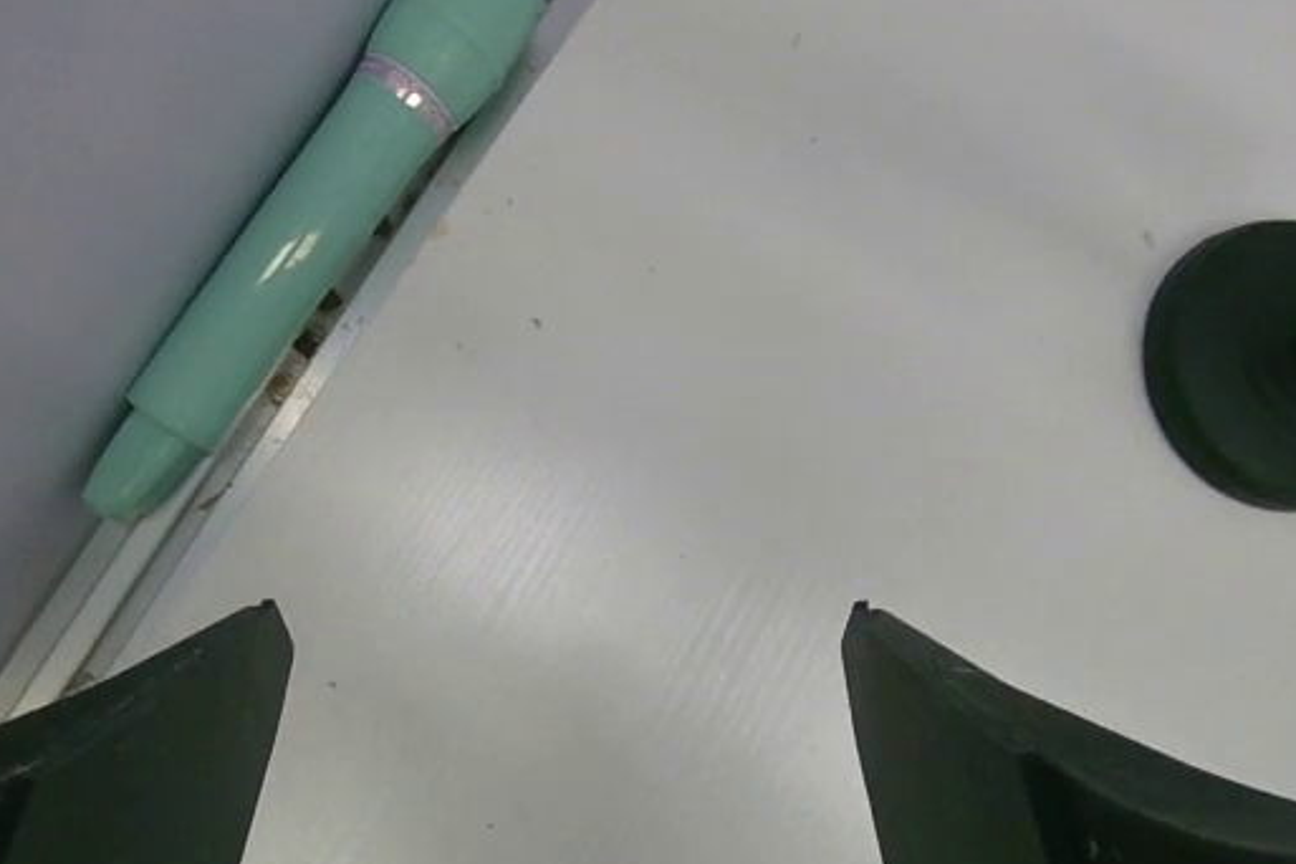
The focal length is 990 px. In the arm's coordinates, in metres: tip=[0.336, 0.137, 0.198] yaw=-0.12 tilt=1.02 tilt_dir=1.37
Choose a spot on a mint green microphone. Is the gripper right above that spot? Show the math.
Mint green microphone: pixel (456, 29)
Spot straight below the gripper: (514, 642)
Offset right in the picture: about -0.022 m
Offset up in the picture: about 0.201 m
Picture right, in the arm's axes = (cos(yaw), sin(yaw)) = (cos(-0.12), sin(-0.12)) = (0.993, -0.120)
Picture up, in the arm's axes = (-sin(yaw), cos(yaw)) = (0.120, 0.993)
Move = offset right * picture right + offset up * picture up = -0.022 * (0.993, -0.120) + 0.201 * (0.120, 0.993) = (0.002, 0.202) m
New position = tip + move = (0.336, 0.137) + (0.002, 0.202) = (0.338, 0.339) m
Length of the move = sqrt(0.002^2 + 0.202^2) = 0.202 m
Lined up (within 0.02 m)? 0.202 >= 0.02, so no
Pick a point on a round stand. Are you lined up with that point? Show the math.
Round stand: pixel (1274, 334)
Spot straight below the gripper: (514, 642)
Offset right in the picture: about 0.275 m
Offset up in the picture: about 0.111 m
Picture right, in the arm's axes = (cos(yaw), sin(yaw)) = (cos(-0.12), sin(-0.12)) = (0.993, -0.120)
Picture up, in the arm's axes = (-sin(yaw), cos(yaw)) = (0.120, 0.993)
Move = offset right * picture right + offset up * picture up = 0.275 * (0.993, -0.120) + 0.111 * (0.120, 0.993) = (0.286, 0.077) m
New position = tip + move = (0.336, 0.137) + (0.286, 0.077) = (0.622, 0.214) m
Length of the move = sqrt(0.286^2 + 0.077^2) = 0.296 m
Lined up (within 0.02 m)? 0.296 >= 0.02, so no
